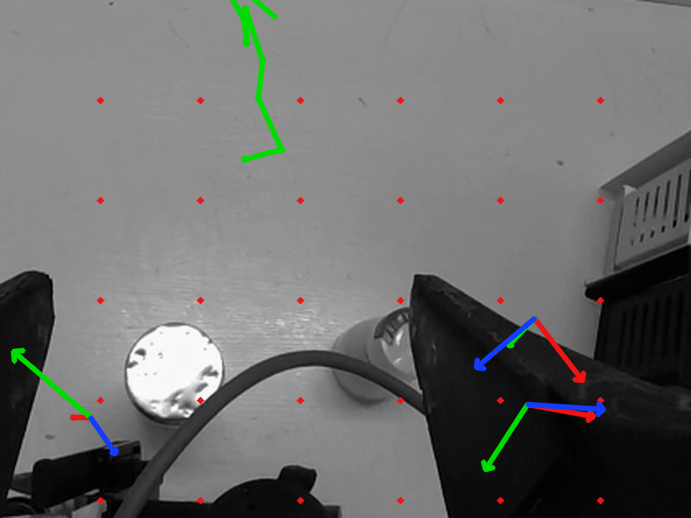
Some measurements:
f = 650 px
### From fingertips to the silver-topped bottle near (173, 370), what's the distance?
around 24.2 centimetres

